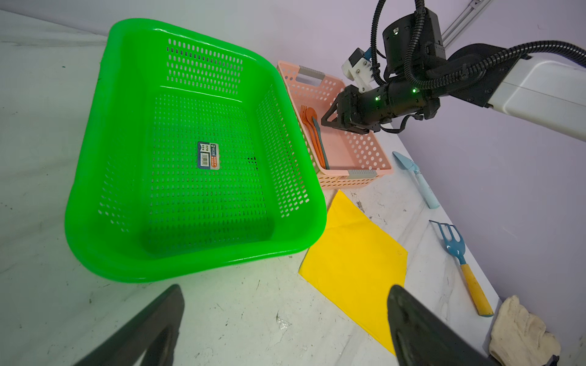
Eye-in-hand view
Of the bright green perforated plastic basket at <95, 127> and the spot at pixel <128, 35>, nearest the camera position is the bright green perforated plastic basket at <95, 127>.
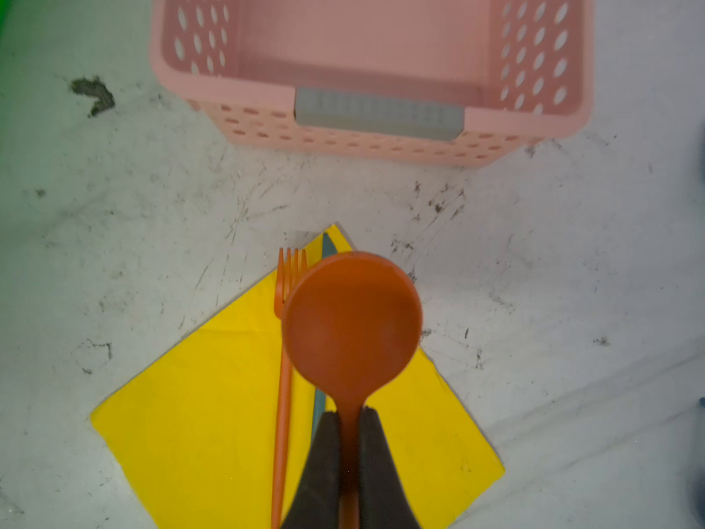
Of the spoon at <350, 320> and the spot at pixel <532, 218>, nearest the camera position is the spoon at <350, 320>.
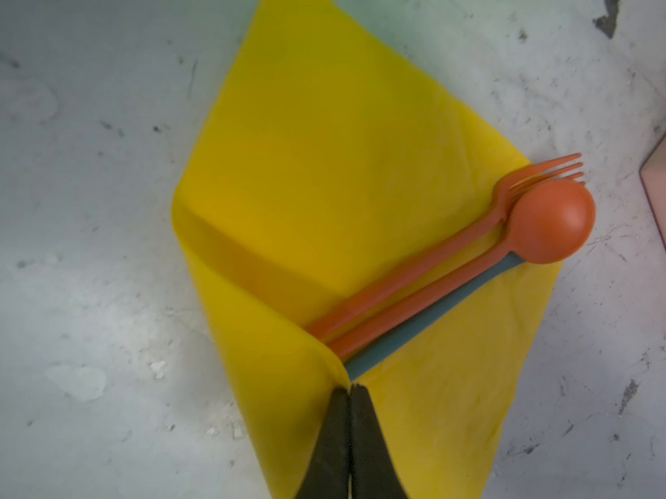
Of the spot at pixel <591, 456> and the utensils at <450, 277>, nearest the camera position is the utensils at <450, 277>.
